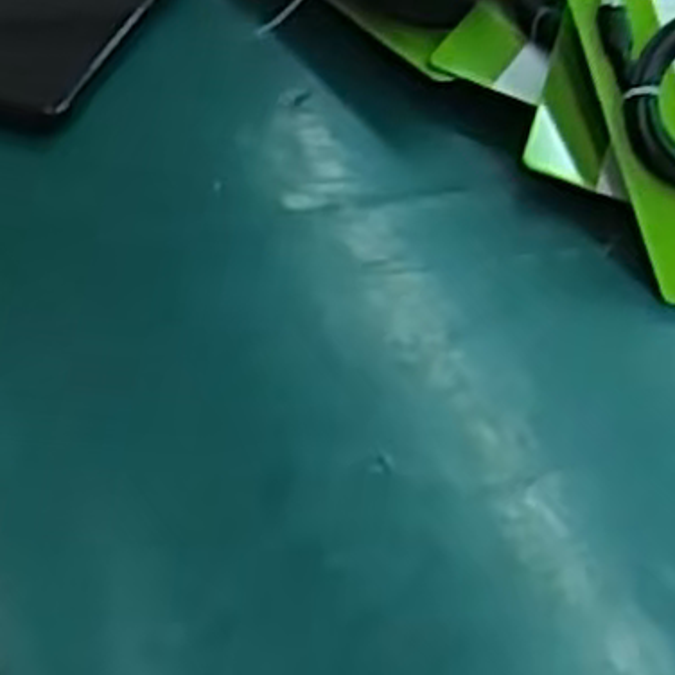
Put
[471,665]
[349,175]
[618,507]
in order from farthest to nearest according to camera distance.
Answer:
[349,175] → [618,507] → [471,665]

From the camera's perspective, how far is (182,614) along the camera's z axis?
0.391m

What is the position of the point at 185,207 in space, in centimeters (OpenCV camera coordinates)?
(-5.8, -5.0, 53.6)

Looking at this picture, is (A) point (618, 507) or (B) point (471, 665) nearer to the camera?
(B) point (471, 665)

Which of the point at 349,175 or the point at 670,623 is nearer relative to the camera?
the point at 670,623

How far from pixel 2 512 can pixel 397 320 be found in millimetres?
155

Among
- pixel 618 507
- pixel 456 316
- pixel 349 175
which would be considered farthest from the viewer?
pixel 349 175

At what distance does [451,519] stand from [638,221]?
16.7 centimetres

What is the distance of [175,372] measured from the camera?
46.0cm

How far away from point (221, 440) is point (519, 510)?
3.80 inches

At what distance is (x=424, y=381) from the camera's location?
47.2 cm

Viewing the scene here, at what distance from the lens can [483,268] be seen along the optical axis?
0.518m

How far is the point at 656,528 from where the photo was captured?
0.437m

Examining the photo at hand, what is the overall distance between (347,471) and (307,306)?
0.080 metres

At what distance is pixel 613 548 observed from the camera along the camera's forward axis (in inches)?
16.85

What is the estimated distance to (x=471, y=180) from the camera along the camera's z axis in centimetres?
55.9

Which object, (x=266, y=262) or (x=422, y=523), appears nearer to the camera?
(x=422, y=523)

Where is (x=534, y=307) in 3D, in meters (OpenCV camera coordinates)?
(0.072, -0.011, 0.510)

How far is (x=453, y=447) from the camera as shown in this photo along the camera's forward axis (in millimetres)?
452

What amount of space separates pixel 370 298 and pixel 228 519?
11.6 centimetres

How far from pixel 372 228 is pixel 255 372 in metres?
0.087

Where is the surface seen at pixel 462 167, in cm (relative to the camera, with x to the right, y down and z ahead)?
(5.1, -6.9, 56.5)

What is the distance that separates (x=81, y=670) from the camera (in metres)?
0.377
